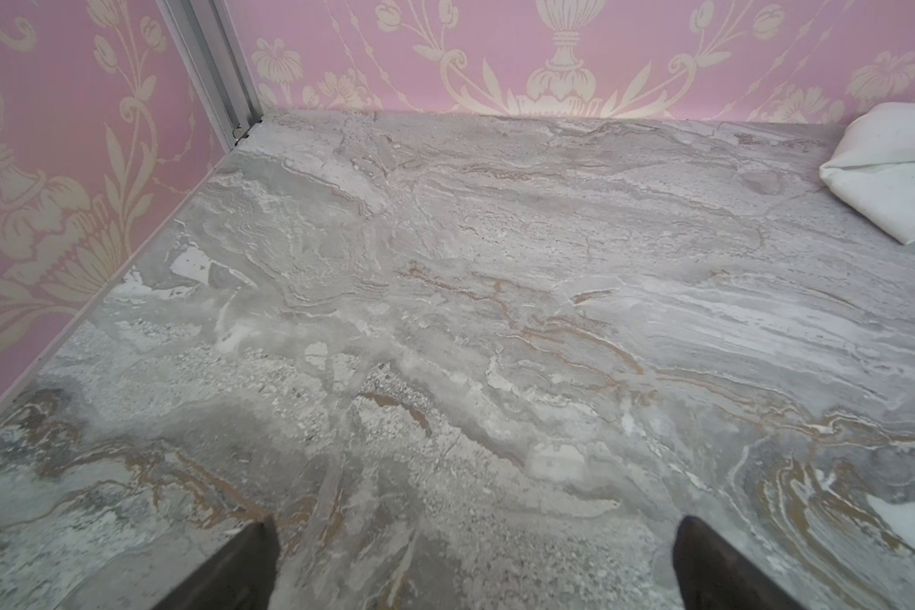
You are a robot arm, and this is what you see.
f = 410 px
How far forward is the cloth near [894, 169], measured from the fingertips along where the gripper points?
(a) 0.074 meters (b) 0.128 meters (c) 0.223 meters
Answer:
c
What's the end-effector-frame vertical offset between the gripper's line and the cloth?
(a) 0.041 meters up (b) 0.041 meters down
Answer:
a
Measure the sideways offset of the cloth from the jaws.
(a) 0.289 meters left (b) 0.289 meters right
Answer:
b
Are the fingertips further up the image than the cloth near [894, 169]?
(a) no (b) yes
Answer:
a
